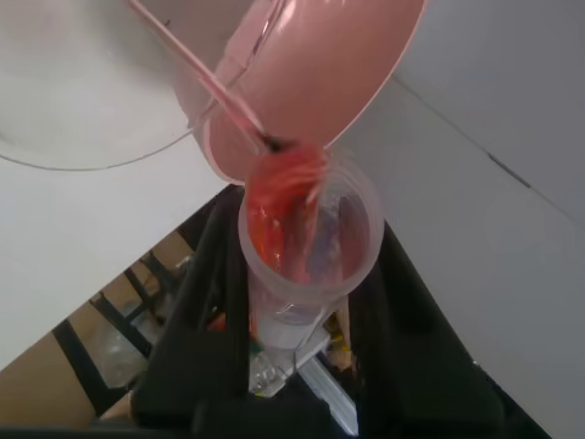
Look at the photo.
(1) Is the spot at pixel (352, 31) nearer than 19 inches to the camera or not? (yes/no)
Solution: yes
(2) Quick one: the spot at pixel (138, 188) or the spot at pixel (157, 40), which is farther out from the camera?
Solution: Between the spot at pixel (157, 40) and the spot at pixel (138, 188), the object deeper in the scene is the spot at pixel (138, 188).
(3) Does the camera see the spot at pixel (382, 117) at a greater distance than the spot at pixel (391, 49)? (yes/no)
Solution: yes
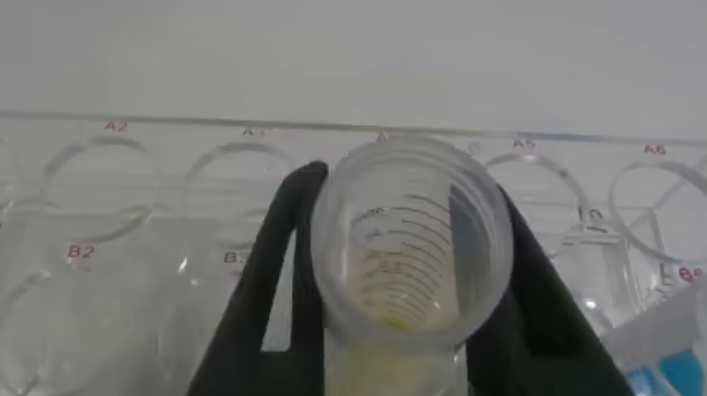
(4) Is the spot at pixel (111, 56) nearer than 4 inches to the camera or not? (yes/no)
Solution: no
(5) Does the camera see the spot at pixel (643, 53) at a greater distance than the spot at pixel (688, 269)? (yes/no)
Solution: yes
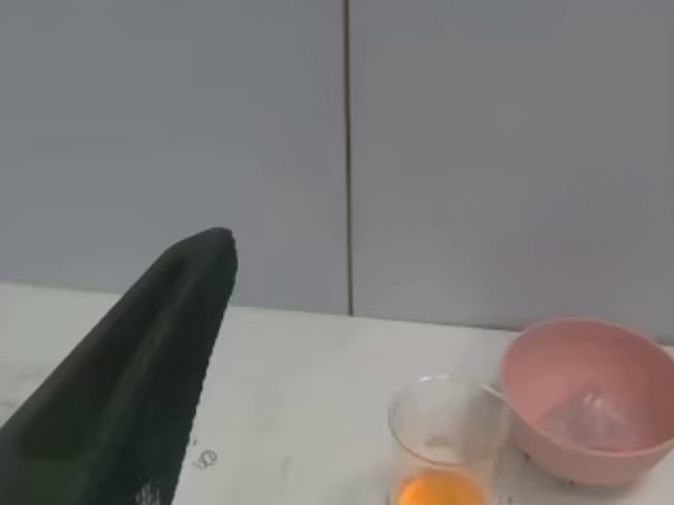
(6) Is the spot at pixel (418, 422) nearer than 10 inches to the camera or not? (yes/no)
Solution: no
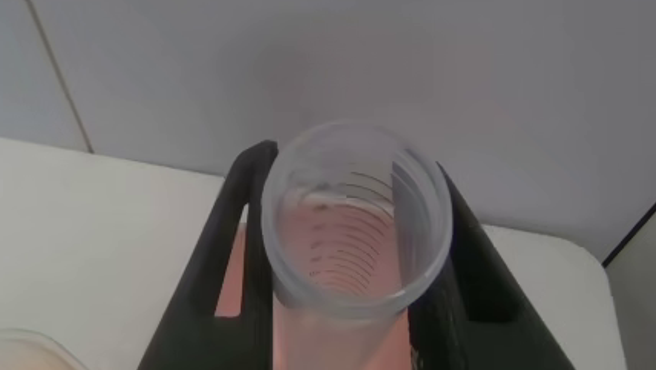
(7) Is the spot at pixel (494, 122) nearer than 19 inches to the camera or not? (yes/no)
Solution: yes
